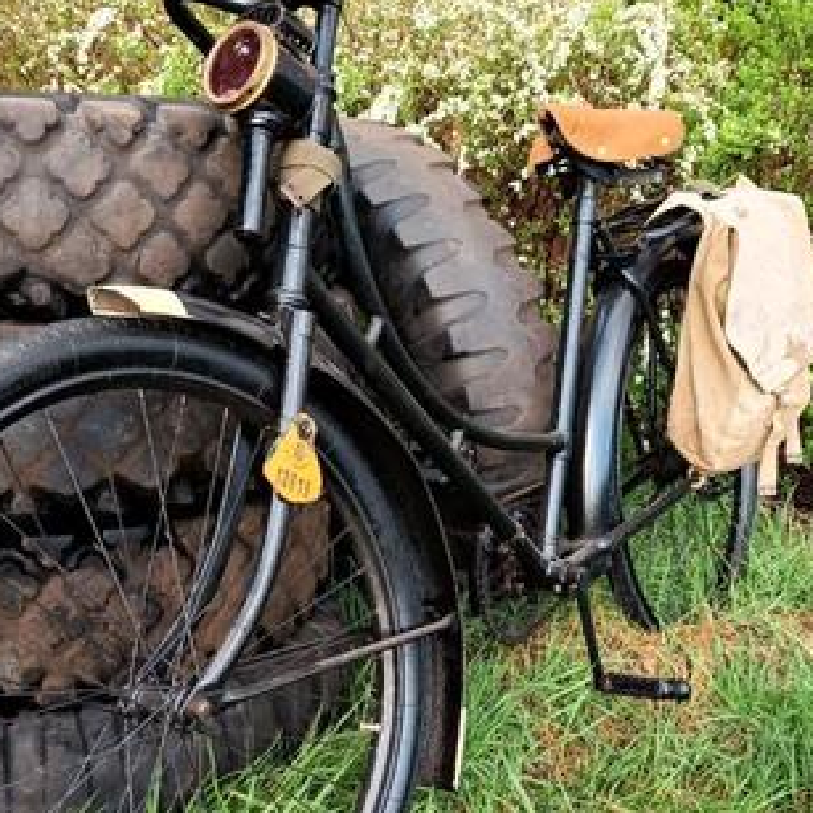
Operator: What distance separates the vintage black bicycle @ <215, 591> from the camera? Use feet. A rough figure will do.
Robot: 6 ft.
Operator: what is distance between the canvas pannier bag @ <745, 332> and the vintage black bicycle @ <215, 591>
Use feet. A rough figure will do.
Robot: 3 ft.
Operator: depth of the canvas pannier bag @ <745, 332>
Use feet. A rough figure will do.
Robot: 7 ft.
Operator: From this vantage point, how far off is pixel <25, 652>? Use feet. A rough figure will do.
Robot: 6 ft.
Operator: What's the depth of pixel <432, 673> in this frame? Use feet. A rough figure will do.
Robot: 6 ft.
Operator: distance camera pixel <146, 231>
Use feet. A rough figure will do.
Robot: 6 ft.
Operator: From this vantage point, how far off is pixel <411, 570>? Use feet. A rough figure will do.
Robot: 6 ft.
